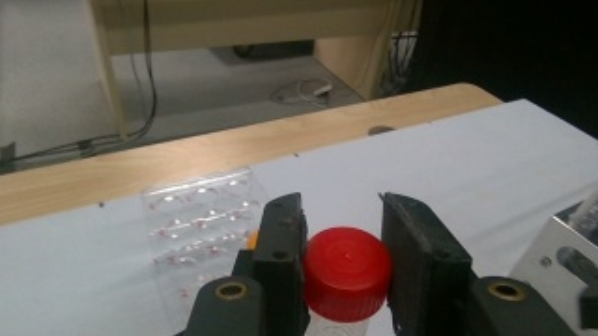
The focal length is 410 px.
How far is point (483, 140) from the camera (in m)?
0.51
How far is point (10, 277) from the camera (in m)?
0.29
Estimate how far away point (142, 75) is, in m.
1.97
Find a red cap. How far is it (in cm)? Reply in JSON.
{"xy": [346, 258], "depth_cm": 9.9}
